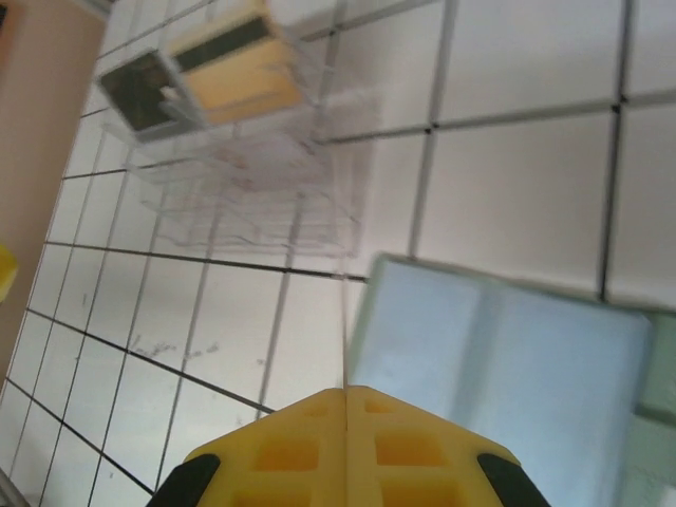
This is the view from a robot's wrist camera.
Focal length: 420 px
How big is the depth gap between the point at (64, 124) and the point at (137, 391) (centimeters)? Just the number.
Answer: 26.7
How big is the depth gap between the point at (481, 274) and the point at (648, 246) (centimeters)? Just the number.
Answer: 4.1
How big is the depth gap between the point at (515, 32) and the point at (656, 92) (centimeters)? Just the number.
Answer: 4.9
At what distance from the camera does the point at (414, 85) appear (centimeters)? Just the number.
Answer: 27.7
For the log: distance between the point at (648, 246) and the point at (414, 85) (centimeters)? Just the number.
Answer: 16.9
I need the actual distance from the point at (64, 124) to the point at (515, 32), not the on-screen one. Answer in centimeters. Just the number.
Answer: 68.6
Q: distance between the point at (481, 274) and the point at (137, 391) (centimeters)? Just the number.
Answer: 33.5
